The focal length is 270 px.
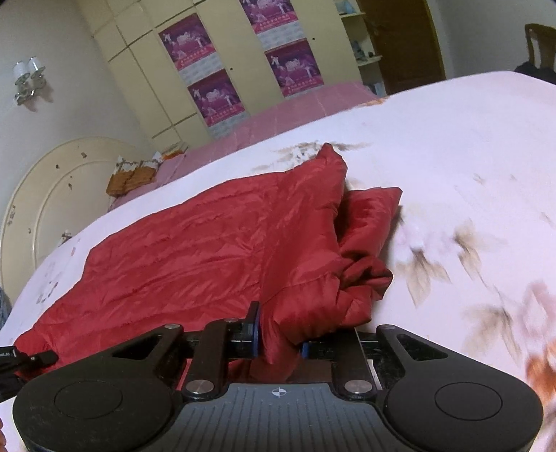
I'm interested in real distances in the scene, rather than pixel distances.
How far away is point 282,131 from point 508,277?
54.47 inches

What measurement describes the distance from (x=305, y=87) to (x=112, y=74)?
1875 mm

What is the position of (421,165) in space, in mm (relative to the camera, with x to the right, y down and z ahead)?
(185, -81, 310)

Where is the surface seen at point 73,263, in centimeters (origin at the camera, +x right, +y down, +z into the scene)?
(-53.8, 8.7, 55.7)

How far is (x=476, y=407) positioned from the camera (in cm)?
3.9

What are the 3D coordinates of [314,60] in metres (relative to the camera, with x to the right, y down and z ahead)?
(0.318, -1.467, 2.050)

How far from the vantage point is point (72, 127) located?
147.2 cm

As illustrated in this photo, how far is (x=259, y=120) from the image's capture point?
1765mm

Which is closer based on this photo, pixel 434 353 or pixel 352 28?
pixel 434 353

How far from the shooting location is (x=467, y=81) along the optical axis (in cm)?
48.2

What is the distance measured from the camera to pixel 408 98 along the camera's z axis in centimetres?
50.5

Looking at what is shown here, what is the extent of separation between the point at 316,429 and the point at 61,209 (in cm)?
177.8

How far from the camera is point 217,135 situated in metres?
2.46

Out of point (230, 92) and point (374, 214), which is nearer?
point (374, 214)

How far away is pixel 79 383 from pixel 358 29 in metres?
3.10

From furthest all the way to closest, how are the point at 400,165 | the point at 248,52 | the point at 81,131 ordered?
the point at 248,52 → the point at 81,131 → the point at 400,165

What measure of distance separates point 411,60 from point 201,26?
218.6 cm

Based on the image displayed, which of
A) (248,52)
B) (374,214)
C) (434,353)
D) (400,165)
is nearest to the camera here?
(434,353)

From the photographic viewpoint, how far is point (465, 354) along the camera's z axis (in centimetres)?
13.4

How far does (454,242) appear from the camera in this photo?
207 millimetres

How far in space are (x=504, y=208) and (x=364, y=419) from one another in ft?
0.90

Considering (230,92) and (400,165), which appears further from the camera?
(230,92)

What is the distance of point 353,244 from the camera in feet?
0.50
